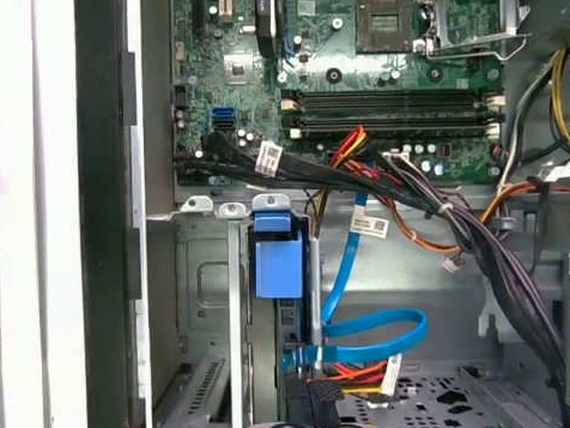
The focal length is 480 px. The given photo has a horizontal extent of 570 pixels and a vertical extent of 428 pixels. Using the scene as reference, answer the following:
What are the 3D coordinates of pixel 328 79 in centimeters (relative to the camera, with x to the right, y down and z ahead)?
(3.2, -9.9, 35.4)

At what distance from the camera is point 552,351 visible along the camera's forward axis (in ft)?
0.796

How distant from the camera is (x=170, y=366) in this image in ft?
1.077

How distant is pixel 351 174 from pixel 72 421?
301 mm

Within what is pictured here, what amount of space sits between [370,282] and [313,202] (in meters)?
0.103

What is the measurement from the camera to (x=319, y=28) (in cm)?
35.5

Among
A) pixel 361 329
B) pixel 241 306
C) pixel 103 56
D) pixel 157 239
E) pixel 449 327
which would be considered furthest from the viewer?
pixel 449 327

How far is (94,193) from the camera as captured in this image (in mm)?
201

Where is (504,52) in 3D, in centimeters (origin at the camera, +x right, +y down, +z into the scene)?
(16.1, -11.9, 35.0)

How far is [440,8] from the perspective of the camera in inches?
13.71

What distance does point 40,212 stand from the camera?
1.236ft

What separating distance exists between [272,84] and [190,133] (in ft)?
0.232

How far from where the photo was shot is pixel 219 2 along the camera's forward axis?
341 millimetres

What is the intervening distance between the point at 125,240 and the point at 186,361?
0.197 m

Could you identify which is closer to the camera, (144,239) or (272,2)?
(144,239)

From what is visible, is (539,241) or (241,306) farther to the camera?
(539,241)

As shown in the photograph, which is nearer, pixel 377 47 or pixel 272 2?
pixel 272 2

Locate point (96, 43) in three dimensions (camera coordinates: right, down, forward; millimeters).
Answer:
(-80, -72, 200)

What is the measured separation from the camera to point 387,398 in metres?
0.327

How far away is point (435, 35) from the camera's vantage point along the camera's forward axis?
0.349m

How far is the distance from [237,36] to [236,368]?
24.4 centimetres

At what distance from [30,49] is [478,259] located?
366 millimetres

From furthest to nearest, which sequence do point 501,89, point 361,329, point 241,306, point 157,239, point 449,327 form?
point 449,327 → point 501,89 → point 157,239 → point 361,329 → point 241,306
